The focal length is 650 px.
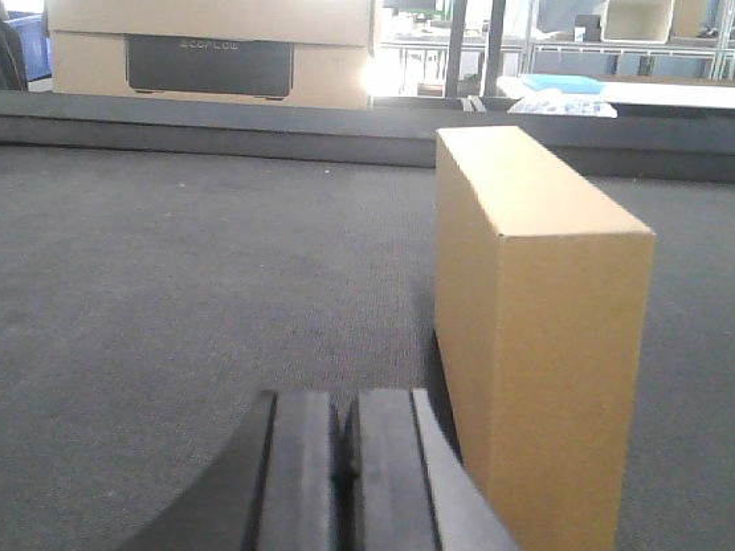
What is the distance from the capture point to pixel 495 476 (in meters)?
0.280

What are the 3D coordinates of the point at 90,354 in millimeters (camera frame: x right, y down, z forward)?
(-185, 53, 436)

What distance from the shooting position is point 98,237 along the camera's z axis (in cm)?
63.8

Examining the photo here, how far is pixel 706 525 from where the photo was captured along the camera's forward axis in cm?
32.5

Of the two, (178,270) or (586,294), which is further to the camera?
(178,270)

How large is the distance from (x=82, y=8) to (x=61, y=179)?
0.281 metres

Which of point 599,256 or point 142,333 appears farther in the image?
point 142,333

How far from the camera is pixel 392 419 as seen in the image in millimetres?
100

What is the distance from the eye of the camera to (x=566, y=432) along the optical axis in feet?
0.894

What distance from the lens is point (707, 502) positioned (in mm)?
339

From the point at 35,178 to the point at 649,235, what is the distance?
0.785 meters

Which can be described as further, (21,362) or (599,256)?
(21,362)

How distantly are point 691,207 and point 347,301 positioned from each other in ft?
1.663

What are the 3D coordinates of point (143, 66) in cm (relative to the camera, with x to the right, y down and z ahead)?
(-33.4, -31.2, 96.2)

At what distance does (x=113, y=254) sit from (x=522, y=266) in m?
0.457

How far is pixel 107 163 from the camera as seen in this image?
0.901 meters

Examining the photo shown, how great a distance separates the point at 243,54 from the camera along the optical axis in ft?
3.100

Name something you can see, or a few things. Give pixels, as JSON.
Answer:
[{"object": "black band", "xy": [209, 66]}]
